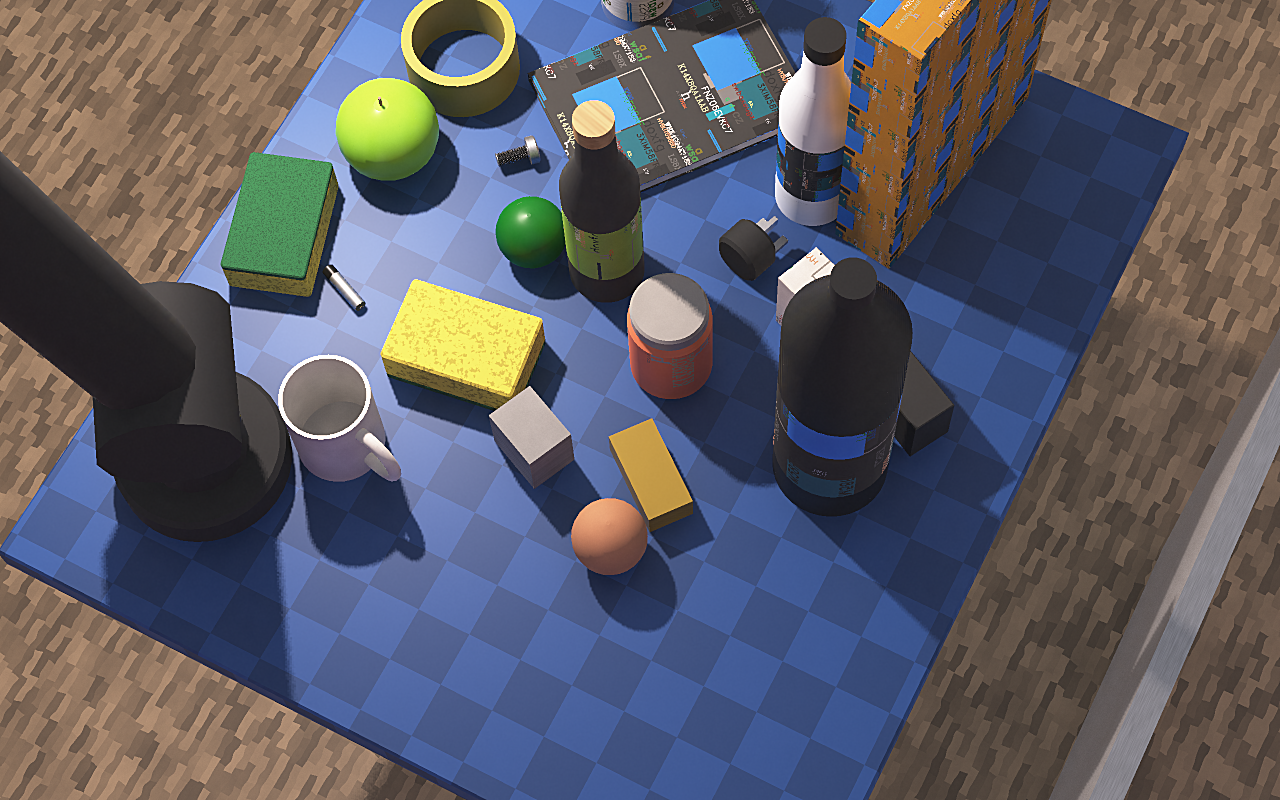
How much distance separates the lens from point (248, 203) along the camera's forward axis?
179.7 cm

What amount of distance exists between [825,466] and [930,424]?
113 mm

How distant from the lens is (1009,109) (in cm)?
182.4

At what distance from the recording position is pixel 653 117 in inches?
72.59

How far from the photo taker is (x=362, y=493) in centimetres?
173.3

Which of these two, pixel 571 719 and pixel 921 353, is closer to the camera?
pixel 571 719

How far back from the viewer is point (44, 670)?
256.5 cm

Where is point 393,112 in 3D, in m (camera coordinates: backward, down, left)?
(-1.781, -0.225, 0.193)

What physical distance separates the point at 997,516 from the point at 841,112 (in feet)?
1.066

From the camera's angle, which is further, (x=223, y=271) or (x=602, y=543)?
(x=223, y=271)

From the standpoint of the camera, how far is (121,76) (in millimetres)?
2879

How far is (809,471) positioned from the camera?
5.393ft

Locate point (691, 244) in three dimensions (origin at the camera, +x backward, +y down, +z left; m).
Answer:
(-1.811, -0.124, -0.041)

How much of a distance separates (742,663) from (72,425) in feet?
4.171

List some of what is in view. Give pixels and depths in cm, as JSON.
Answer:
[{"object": "block", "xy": [532, 437], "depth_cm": 169.3}, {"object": "bolt", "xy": [520, 153], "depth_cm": 183.2}]

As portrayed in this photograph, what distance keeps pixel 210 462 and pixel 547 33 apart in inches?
19.83

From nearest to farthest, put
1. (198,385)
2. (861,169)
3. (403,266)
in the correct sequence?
1. (198,385)
2. (861,169)
3. (403,266)

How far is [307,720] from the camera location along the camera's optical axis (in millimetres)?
2533
